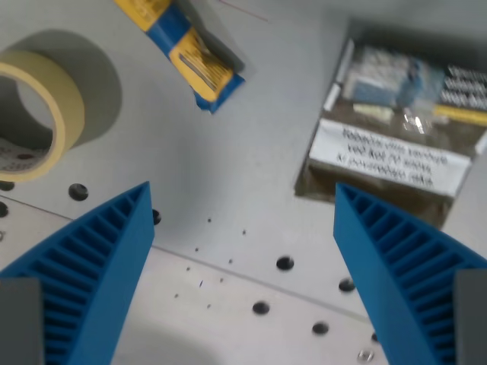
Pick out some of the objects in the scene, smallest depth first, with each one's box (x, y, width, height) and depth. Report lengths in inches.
yellow blue snack bar: [115, 0, 129, 113], 14.0 in
beige masking tape roll: [0, 51, 84, 131], 14.0 in

